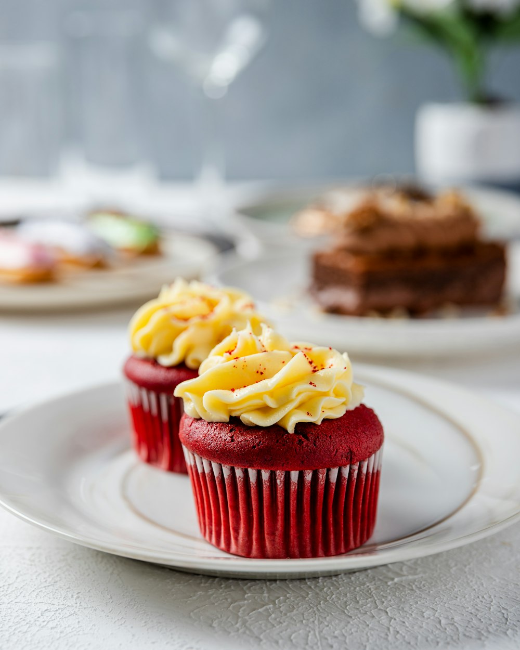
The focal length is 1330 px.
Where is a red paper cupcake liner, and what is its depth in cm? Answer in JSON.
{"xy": [285, 507], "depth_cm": 44.4}
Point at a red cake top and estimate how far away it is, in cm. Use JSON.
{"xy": [285, 445], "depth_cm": 43.8}
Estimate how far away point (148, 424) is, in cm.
52.7
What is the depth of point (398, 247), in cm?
78.4
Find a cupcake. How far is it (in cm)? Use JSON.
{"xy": [280, 449], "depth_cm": 43.7}
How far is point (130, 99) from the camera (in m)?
1.043
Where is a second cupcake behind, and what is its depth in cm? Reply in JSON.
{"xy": [176, 359], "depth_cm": 52.2}
